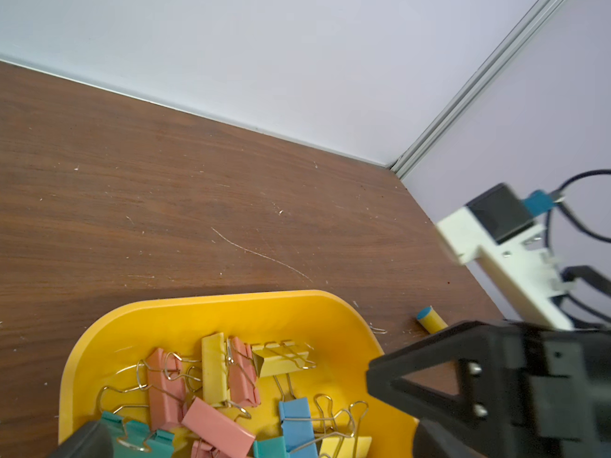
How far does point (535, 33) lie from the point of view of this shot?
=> Roughly 26.6 in from the viewpoint.
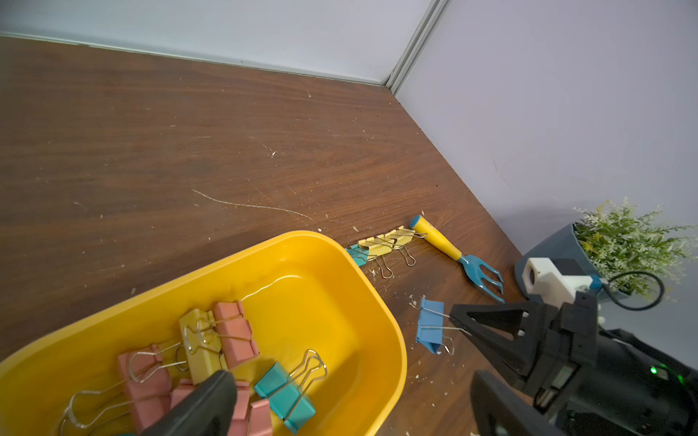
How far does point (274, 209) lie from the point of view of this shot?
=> Roughly 12.4 in from the viewpoint.
